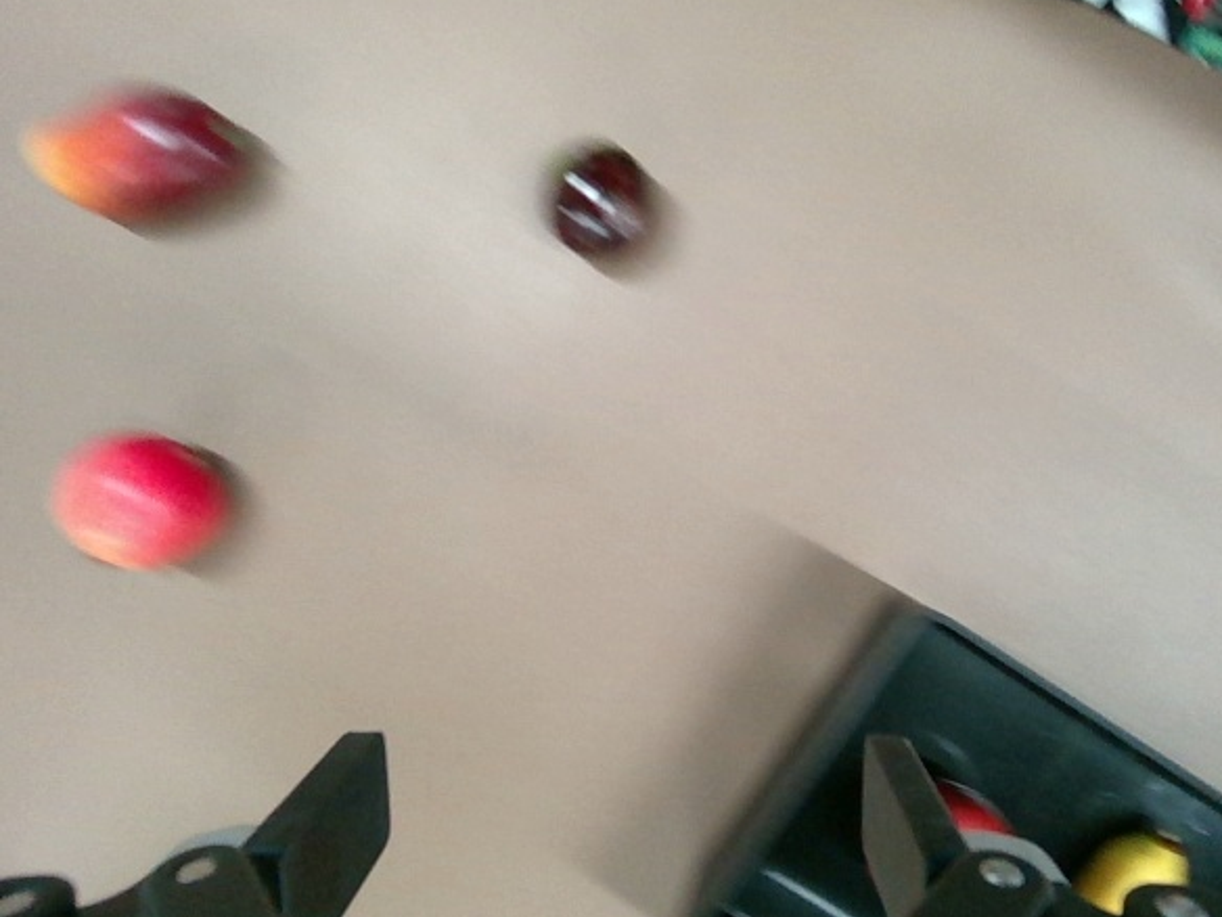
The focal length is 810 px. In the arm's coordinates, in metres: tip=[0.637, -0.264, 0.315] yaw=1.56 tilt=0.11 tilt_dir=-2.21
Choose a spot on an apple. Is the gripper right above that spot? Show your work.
Apple: pixel (141, 503)
Spot straight below the gripper: (709, 563)
Error right in the picture ≈ -0.319 m
Error up in the picture ≈ 0.042 m
Picture right, in the arm's axes = (cos(yaw), sin(yaw)) = (cos(1.56), sin(1.56)) = (0.011, 1.000)
Picture up, in the arm's axes = (-sin(yaw), cos(yaw)) = (-1.000, 0.011)
Move = error right × picture right + error up × picture up = -0.319 × (0.011, 1.000) + 0.042 × (-1.000, 0.011) = (-0.046, -0.319) m
Goal = tip + move = (0.637, -0.264) + (-0.046, -0.319) = (0.591, -0.583) m
Length of the move = √((-0.046)² + (-0.319)²) = 0.322 m
Lined up (within 0.02 m)? 0.322 ≥ 0.02, so no
